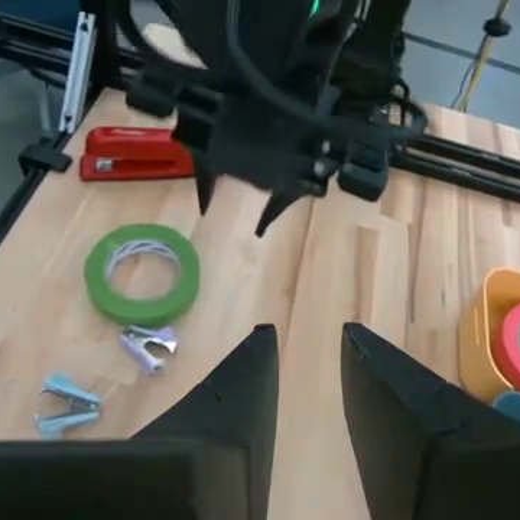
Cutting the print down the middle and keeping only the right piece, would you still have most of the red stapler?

no

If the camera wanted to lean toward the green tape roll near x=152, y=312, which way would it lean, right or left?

left

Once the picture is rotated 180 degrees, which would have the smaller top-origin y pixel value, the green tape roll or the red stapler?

the green tape roll

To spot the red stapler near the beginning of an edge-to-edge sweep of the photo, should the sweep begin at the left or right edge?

left

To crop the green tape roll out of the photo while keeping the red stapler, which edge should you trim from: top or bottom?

bottom

